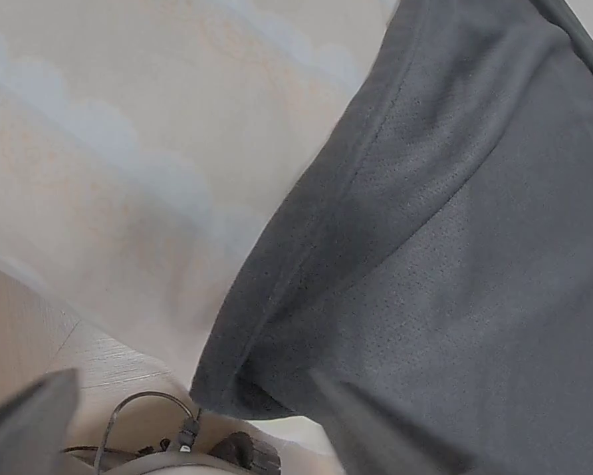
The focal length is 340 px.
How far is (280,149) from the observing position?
117 mm

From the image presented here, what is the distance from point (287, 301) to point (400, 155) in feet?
0.230

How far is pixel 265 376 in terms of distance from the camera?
12.3 centimetres

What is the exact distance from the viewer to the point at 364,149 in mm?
127

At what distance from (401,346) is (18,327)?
0.482 m

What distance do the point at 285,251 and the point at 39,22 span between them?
11.7 centimetres

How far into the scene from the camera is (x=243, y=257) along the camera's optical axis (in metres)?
0.109

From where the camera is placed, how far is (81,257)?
9.4cm

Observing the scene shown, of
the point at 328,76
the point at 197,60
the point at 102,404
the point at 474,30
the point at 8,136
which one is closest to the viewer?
the point at 8,136

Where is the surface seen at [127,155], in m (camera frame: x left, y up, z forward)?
(0.051, 0.025, 0.094)

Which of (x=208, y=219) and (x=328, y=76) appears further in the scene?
(x=328, y=76)

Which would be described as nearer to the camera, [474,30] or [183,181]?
[183,181]

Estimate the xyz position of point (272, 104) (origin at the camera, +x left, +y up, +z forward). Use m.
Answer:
(0.007, 0.047, 0.117)

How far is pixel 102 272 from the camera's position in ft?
0.317

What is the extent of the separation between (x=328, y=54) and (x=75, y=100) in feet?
0.324

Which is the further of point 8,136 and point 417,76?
point 417,76

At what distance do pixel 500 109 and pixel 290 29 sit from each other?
110mm

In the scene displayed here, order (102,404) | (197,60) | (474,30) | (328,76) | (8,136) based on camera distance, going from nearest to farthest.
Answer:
(8,136) < (197,60) < (328,76) < (474,30) < (102,404)

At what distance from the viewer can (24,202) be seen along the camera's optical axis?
0.085 metres

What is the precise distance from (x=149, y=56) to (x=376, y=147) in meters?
0.089

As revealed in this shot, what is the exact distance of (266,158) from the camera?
0.114 m

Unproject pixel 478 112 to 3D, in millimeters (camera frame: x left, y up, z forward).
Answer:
(-87, 54, 153)

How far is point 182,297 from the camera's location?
0.105m
